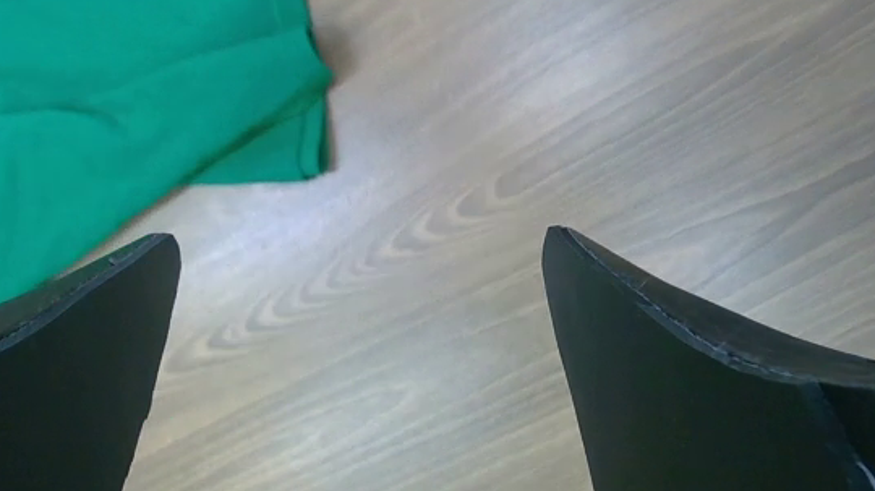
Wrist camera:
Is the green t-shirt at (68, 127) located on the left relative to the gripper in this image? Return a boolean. true
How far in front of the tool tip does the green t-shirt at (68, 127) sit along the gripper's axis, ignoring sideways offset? 197 mm
